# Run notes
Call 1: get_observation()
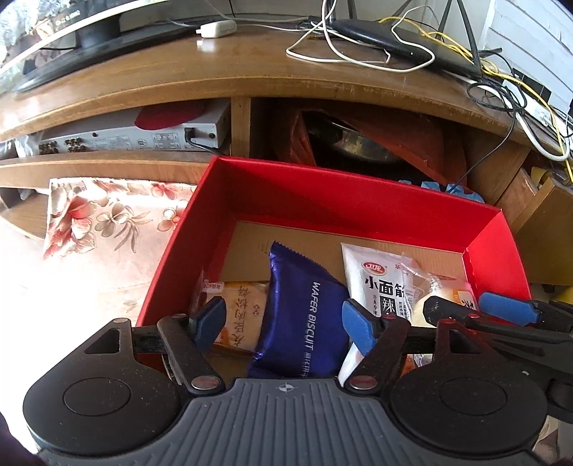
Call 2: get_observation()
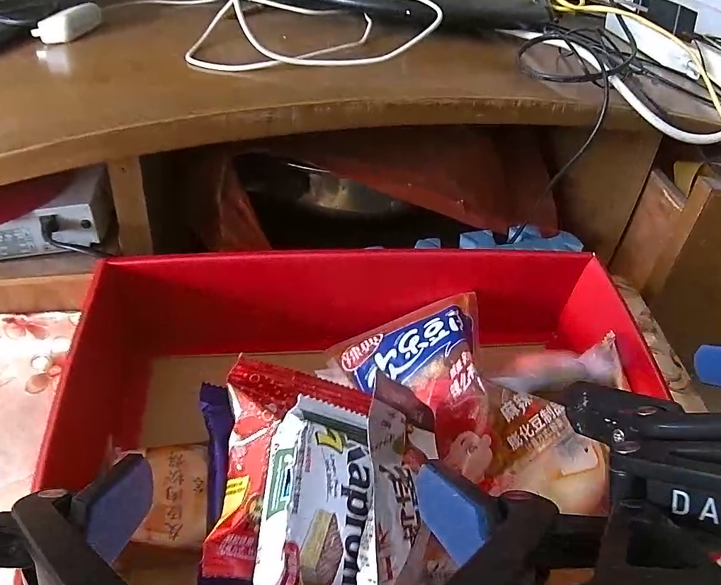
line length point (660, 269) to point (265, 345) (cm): 32.8
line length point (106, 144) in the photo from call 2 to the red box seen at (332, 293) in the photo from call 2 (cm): 14.3
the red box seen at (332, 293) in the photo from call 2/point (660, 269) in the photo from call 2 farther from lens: point (660, 269) in the photo from call 2
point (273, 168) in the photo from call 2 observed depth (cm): 37.9
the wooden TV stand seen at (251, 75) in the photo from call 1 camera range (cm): 18.8
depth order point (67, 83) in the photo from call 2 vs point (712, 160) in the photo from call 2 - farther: point (712, 160) in the photo from call 2
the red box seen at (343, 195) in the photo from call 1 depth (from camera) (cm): 22.6
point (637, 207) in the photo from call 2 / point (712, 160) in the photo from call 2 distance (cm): 9.5
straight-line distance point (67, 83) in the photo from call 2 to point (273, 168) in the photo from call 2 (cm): 16.0
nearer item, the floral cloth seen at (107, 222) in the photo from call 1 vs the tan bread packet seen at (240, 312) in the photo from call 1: tan bread packet
